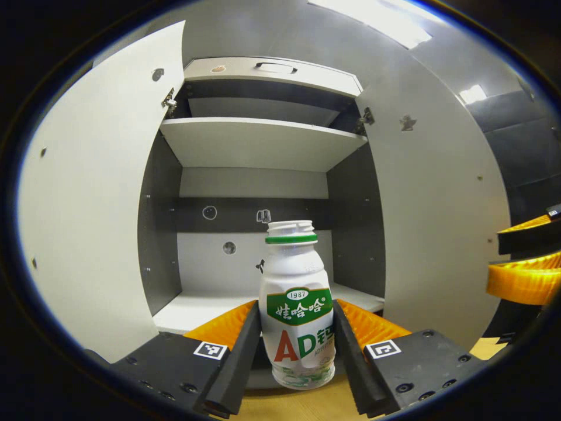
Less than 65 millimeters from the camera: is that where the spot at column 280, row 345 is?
No.
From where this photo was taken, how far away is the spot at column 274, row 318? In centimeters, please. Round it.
11 centimeters.
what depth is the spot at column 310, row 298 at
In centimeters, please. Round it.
11 centimeters.
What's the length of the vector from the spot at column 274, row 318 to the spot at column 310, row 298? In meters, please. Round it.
0.03 meters.
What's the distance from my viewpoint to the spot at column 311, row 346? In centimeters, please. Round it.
10 centimeters.
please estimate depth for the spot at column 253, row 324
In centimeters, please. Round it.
10 centimeters.
